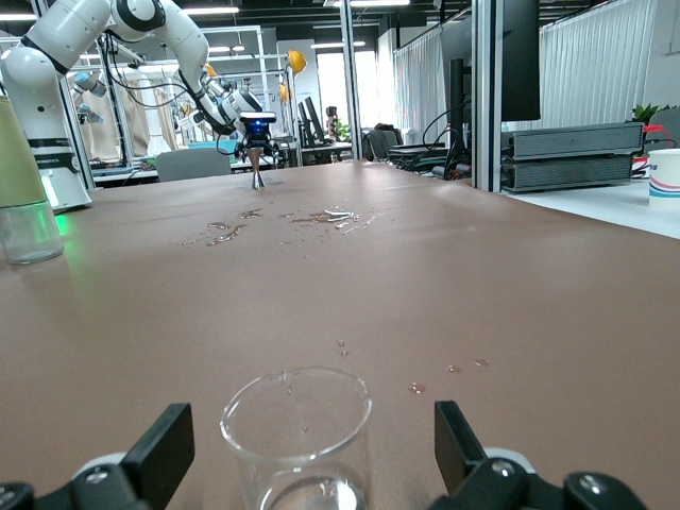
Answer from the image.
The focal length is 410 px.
Question: distance from camera to the cup located at (298, 441)? Use a full sentence.
Answer: The estimated depth of the cup located at (298, 441) from the camera is 20.4 cm.

Question: Distance from camera to the spot at pixel (65, 197) minus distance to the spot at pixel (643, 199): what is it? Use a full sentence.
Answer: Relative to the camera, the spot at pixel (65, 197) is deeper than the spot at pixel (643, 199) by 37.9 cm.

Question: Of the two, the spot at pixel (105, 215) and the spot at pixel (531, 434), which is closest to the camera? Use a full sentence.
Answer: In the comparison between the spot at pixel (105, 215) and the spot at pixel (531, 434), the closer to the camera is the spot at pixel (531, 434).

Question: Camera distance of the spot at pixel (190, 159)? Use a full sentence.
Answer: The camera depth at the spot at pixel (190, 159) is 258.4 cm.

